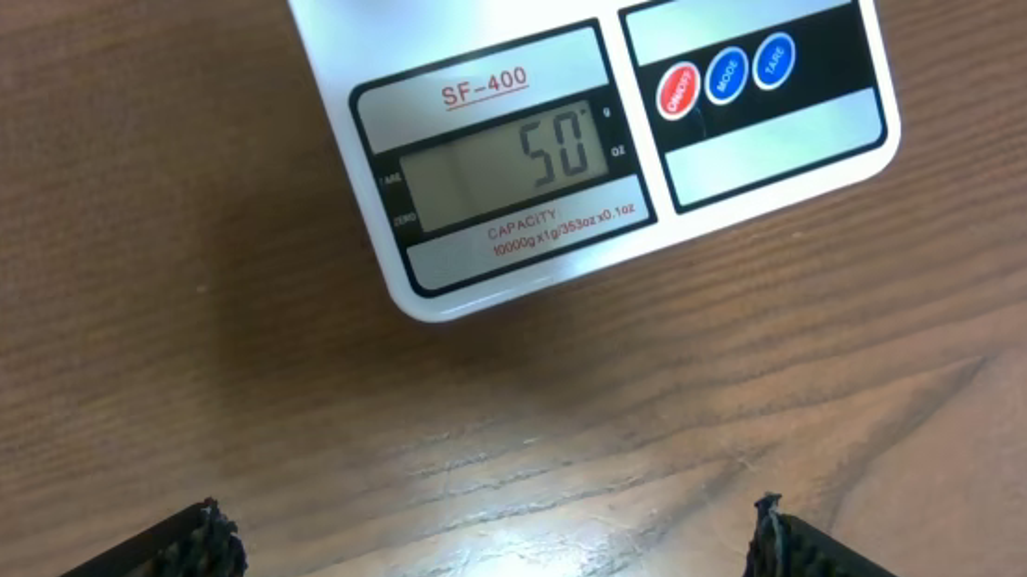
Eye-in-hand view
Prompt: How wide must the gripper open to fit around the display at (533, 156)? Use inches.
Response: 0.7 in

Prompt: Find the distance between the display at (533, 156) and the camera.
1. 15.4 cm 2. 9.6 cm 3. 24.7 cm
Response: 1

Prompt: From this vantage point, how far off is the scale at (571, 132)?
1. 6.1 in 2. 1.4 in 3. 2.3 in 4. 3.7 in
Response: 1

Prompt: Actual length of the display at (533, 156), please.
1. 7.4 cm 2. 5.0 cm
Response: 2

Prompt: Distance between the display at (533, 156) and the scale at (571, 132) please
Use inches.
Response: 0.5 in

